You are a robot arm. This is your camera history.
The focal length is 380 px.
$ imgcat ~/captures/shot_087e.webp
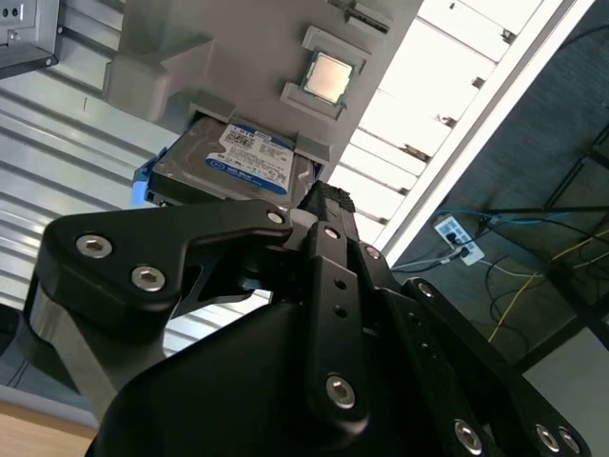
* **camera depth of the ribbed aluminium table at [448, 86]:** 13.1 inches.
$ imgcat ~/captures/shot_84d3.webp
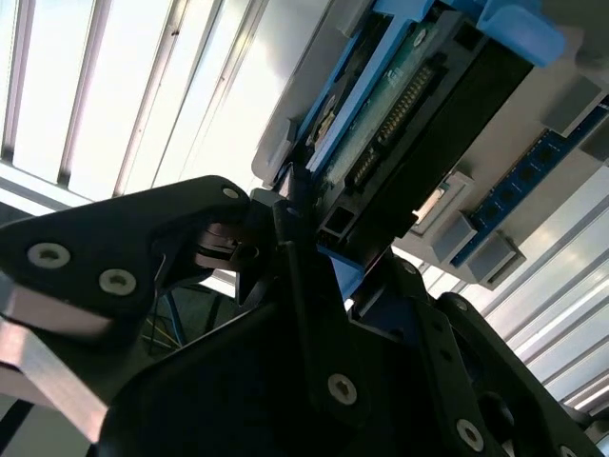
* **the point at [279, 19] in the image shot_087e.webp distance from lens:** 12.0 inches.
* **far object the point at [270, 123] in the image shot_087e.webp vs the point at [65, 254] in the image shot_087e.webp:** The point at [270, 123] in the image shot_087e.webp.
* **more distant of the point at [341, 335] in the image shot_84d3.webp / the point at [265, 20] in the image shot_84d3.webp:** The point at [265, 20] in the image shot_84d3.webp.
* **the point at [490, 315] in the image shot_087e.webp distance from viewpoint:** 62.4 inches.
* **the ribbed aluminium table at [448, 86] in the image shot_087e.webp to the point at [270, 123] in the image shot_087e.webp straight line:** 6.4 inches.
